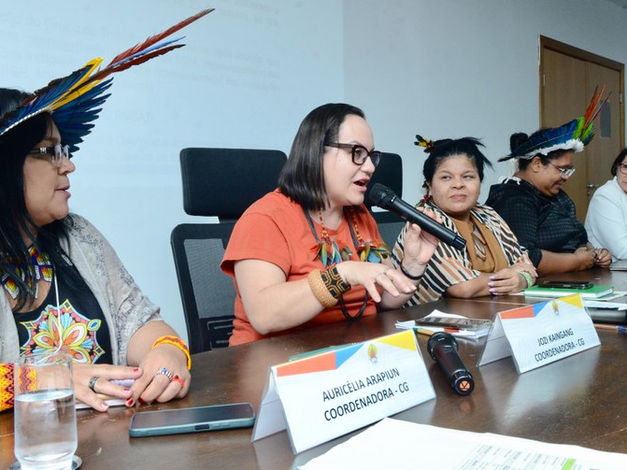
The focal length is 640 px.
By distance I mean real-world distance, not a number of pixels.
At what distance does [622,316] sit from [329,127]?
84 centimetres

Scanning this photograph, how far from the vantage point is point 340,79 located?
3.61 metres

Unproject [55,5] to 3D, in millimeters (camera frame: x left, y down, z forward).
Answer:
(966, -861, 2431)

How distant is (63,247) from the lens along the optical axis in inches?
54.1

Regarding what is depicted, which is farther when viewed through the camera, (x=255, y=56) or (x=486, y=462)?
(x=255, y=56)

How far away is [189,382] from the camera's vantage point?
3.29 ft

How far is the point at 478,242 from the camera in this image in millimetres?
2312

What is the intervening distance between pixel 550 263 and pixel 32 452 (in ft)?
7.73

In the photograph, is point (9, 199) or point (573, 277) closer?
point (9, 199)

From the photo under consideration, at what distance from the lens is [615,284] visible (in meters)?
2.09

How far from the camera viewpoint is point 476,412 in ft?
2.77

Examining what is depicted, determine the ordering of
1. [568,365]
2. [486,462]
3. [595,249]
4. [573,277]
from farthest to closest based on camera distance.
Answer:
1. [595,249]
2. [573,277]
3. [568,365]
4. [486,462]

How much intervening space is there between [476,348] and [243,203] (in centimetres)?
91

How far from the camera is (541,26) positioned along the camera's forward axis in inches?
212

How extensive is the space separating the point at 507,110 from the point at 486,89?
345 millimetres

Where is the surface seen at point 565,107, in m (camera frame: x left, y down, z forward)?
(-2.30, -1.16, 5.82)

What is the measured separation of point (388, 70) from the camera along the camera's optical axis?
13.2ft

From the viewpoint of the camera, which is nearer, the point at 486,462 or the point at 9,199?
the point at 486,462

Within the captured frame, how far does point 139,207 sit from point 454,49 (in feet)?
9.12

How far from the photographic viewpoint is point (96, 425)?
85cm

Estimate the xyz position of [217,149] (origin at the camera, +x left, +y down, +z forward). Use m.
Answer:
(0.27, -0.24, 1.83)

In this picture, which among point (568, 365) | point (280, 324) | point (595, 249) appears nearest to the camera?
point (568, 365)

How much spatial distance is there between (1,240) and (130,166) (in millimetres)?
1479
